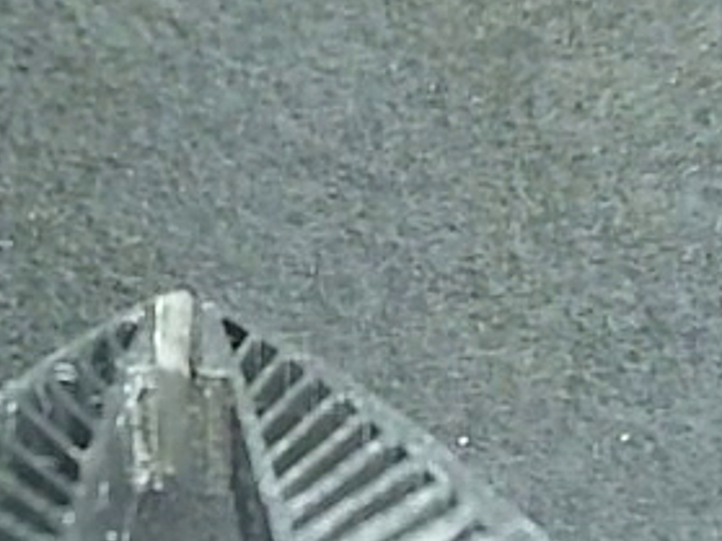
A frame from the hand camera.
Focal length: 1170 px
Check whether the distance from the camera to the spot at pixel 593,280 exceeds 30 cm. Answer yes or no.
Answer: no
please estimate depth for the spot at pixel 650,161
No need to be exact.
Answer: 13 cm
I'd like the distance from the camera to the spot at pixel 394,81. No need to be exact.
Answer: 13 cm
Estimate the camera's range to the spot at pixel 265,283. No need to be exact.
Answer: 13 cm
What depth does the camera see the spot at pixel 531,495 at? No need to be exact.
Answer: 14 cm
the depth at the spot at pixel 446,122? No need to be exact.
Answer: 13 cm
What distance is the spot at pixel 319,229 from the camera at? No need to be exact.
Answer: 13 cm
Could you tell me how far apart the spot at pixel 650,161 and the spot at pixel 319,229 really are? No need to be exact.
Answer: 4 cm
